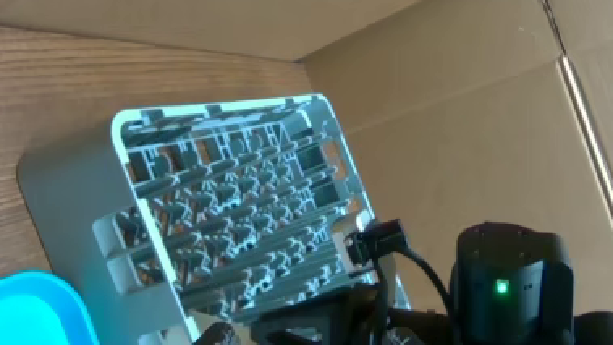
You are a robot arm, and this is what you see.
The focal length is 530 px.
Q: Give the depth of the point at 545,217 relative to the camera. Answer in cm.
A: approximately 96.2 centimeters
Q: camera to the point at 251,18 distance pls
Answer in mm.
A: approximately 693 millimeters
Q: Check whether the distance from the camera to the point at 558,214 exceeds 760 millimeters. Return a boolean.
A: true
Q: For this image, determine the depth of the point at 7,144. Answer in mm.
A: approximately 427 millimeters
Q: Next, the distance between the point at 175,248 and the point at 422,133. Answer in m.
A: approximately 0.628 meters
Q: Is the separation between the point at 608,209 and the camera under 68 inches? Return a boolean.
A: true
